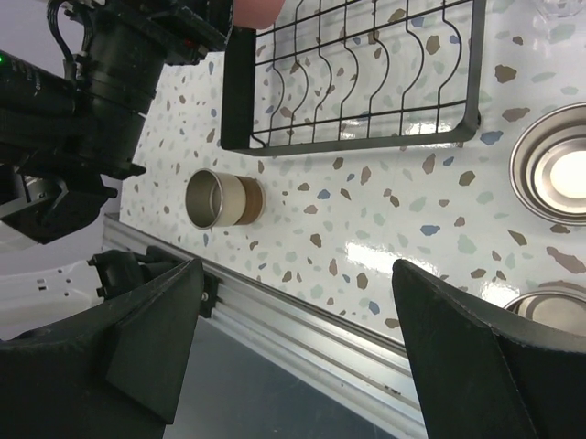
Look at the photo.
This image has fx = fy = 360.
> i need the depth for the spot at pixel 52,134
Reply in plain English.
From the lens, the spot at pixel 52,134 is about 25.6cm away.
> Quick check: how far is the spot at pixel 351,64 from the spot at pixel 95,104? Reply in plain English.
As the crow flies, the spot at pixel 351,64 to the spot at pixel 95,104 is 27.5cm.
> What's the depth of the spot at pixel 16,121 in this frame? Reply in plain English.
In camera coordinates, the spot at pixel 16,121 has a depth of 23.4cm.
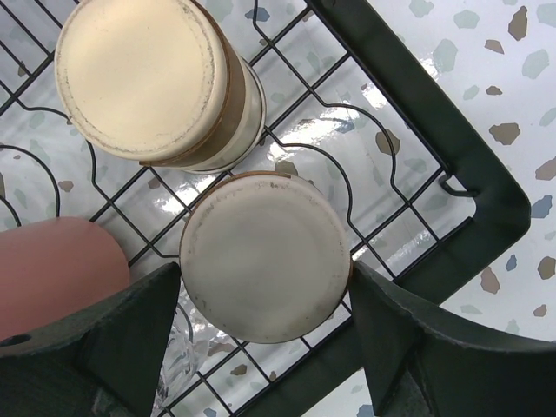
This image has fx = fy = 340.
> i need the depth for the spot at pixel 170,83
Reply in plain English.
From the lens, the spot at pixel 170,83 is about 12.2cm away.
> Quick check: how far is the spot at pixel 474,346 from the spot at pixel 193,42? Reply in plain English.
As the crow flies, the spot at pixel 474,346 to the spot at pixel 193,42 is 12.3cm.
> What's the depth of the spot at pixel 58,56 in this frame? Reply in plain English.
In camera coordinates, the spot at pixel 58,56 has a depth of 12.3cm.
